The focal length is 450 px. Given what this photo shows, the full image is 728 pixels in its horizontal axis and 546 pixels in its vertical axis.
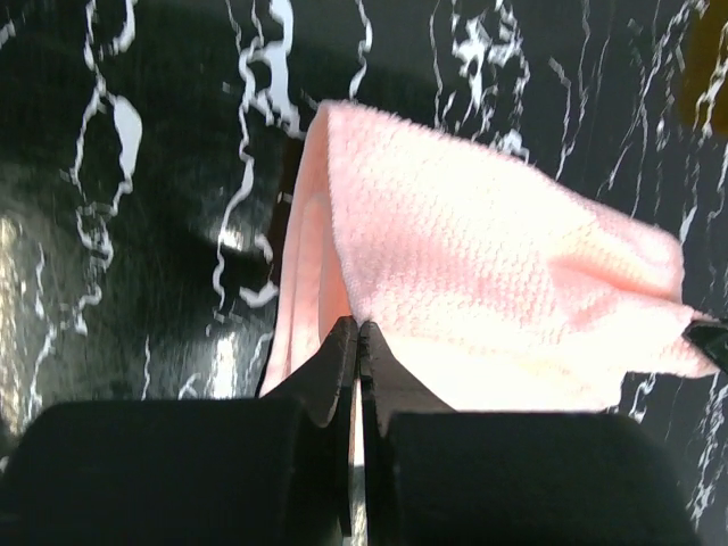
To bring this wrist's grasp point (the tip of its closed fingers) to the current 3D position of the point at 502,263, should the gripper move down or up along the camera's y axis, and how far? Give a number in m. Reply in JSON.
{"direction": "up", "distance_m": 0.025}

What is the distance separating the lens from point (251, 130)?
0.17 meters

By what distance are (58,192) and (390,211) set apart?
0.376 ft

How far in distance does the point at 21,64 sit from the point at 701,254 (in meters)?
0.43

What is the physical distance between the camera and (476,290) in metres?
0.17

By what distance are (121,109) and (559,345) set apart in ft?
0.66

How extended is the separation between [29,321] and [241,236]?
79 mm

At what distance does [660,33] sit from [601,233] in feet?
0.53

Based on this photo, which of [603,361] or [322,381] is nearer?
[322,381]

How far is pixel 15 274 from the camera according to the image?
14.8cm

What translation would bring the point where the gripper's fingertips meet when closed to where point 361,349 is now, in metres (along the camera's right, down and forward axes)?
(0.001, 0.000, -0.034)

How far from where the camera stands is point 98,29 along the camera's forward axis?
5.75 inches

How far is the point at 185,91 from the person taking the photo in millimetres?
161

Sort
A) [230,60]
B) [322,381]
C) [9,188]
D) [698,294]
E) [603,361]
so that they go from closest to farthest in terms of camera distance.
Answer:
[322,381] → [9,188] → [230,60] → [603,361] → [698,294]

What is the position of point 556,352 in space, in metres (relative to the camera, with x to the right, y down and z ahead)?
(0.088, 0.034, 0.202)

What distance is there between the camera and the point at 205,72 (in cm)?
16.3

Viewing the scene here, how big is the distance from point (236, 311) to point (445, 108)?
13.6 cm

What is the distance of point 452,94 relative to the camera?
214 millimetres

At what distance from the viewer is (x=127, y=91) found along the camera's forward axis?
0.502 ft

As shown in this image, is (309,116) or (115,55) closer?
(115,55)

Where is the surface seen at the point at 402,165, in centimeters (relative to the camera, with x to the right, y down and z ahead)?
(1.4, -4.2, 16.8)

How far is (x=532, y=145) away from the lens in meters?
0.24

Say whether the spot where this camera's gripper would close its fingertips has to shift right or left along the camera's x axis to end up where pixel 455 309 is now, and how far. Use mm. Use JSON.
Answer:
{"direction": "right", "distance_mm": 36}

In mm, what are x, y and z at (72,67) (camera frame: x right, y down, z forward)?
(-97, -69, 145)

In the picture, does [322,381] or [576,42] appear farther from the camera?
[576,42]

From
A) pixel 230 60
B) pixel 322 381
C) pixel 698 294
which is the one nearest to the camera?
pixel 322 381

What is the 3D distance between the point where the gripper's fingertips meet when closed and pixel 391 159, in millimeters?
67
